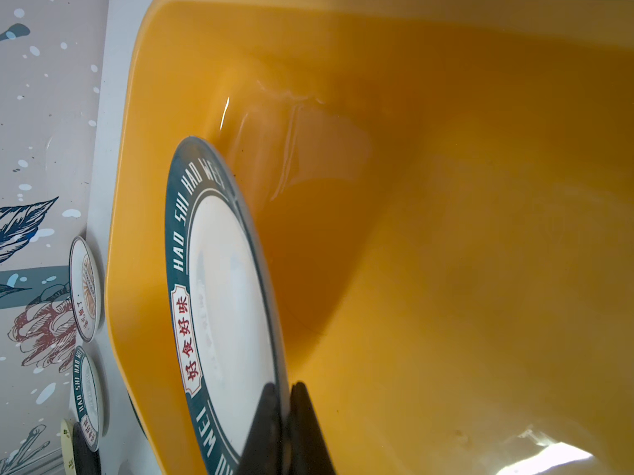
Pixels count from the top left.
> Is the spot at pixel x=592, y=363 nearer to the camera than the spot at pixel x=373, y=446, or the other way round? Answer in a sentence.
Measured from the camera, the closer of the spot at pixel x=373, y=446 and the spot at pixel x=592, y=363 is the spot at pixel x=592, y=363.
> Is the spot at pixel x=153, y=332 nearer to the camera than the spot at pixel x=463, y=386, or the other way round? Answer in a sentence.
Measured from the camera, the closer of the spot at pixel x=463, y=386 and the spot at pixel x=153, y=332 is the spot at pixel x=463, y=386.
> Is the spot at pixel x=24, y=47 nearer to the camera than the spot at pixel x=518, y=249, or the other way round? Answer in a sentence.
Measured from the camera, the closer of the spot at pixel x=518, y=249 and the spot at pixel x=24, y=47 is the spot at pixel x=518, y=249.
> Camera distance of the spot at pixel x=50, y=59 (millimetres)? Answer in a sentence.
The camera is separated from the spot at pixel x=50, y=59 by 356 millimeters.
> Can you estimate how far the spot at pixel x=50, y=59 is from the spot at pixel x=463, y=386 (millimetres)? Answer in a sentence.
From the spot at pixel x=463, y=386 to the spot at pixel x=50, y=59 it is 584 millimeters.
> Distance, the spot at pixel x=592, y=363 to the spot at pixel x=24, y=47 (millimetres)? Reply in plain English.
Straight-line distance, the spot at pixel x=592, y=363 to the spot at pixel x=24, y=47: 610 millimeters.
